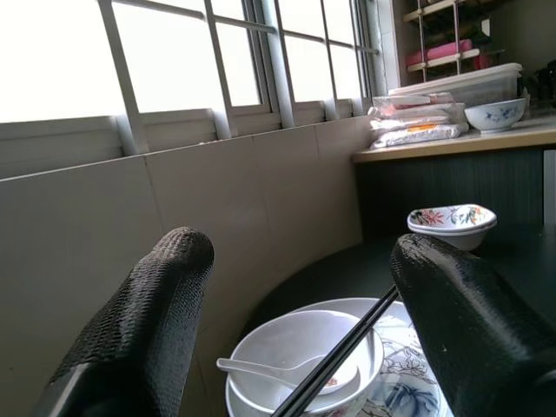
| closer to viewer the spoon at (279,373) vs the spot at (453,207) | The spoon at (279,373) |
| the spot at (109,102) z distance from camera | 46 centimetres |
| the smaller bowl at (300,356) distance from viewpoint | 37 centimetres |
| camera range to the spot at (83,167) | 35 centimetres |
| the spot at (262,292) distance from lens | 57 centimetres |
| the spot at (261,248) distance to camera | 58 centimetres |
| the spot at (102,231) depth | 36 centimetres |
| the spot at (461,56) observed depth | 112 centimetres |
